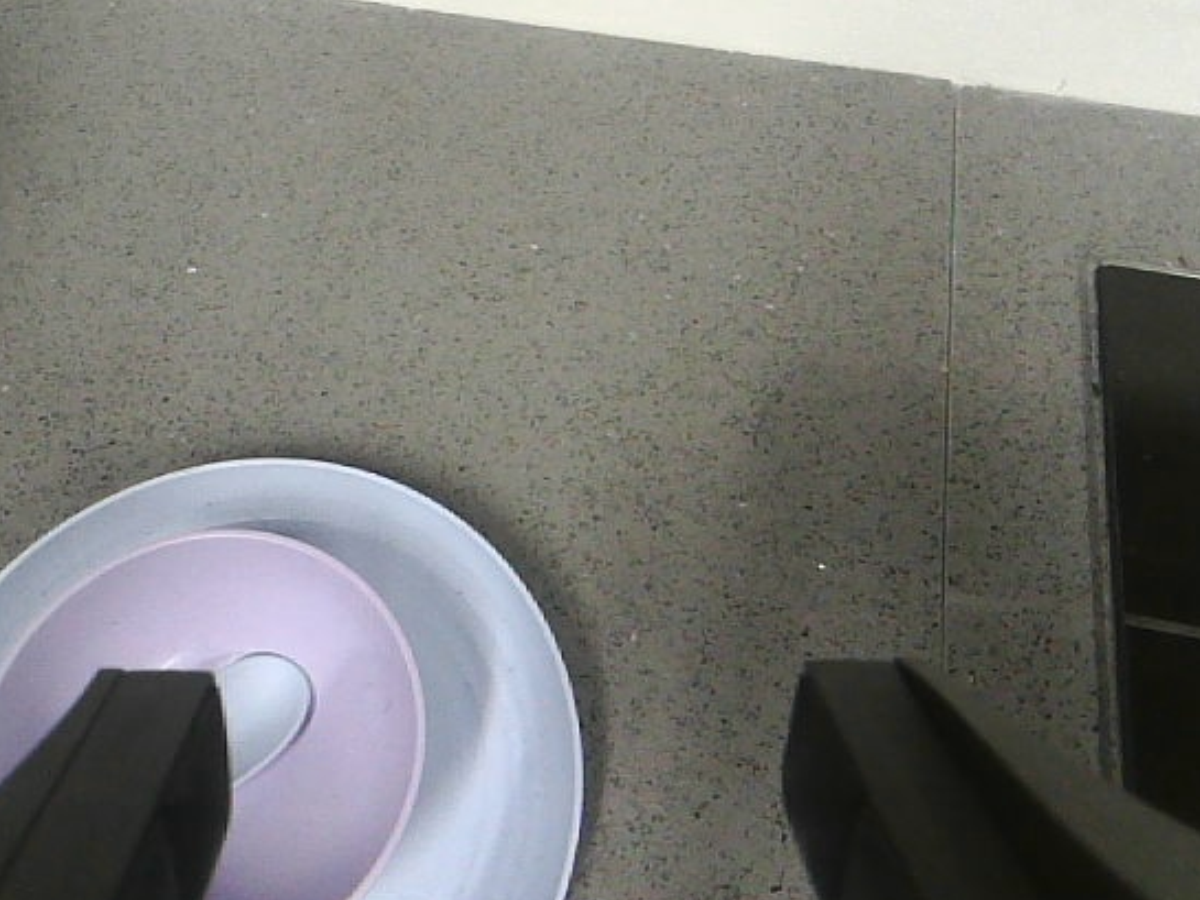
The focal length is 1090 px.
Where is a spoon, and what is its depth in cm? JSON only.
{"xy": [267, 692], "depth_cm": 38.0}
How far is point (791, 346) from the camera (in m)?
0.465
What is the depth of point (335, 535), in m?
0.406
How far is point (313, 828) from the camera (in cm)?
35.8
